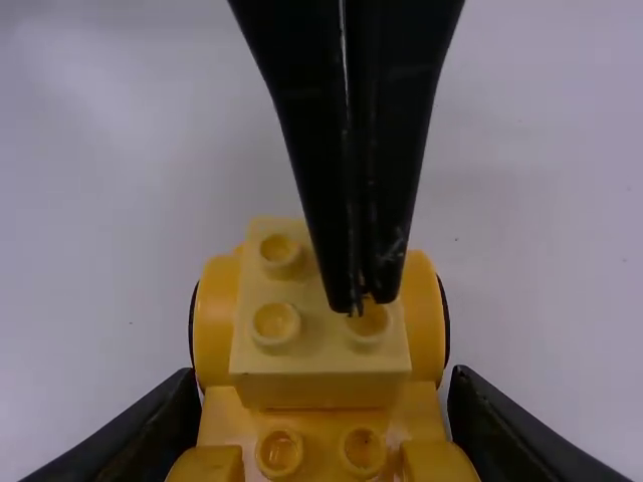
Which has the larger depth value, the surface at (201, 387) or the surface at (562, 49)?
surface at (562, 49)
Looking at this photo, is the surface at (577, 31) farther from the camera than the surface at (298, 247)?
yes
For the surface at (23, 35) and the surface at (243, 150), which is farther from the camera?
surface at (23, 35)
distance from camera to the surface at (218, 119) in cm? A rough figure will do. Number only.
18
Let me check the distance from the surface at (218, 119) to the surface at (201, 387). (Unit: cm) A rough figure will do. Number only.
13
